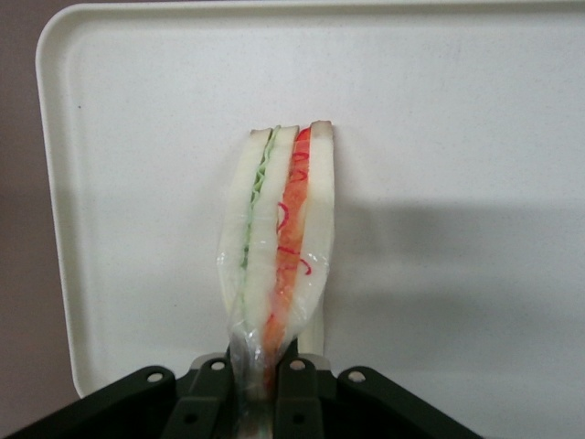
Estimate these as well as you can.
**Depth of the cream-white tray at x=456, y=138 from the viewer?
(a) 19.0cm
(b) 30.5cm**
(a)

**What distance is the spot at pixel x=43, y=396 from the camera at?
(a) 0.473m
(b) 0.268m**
(b)

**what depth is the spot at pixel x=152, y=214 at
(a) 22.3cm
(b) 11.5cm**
(a)

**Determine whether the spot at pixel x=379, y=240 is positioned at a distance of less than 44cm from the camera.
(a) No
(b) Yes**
(b)

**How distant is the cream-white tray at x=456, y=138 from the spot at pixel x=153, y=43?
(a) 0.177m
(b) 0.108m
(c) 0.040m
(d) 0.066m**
(a)

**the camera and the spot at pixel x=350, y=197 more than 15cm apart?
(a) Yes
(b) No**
(a)

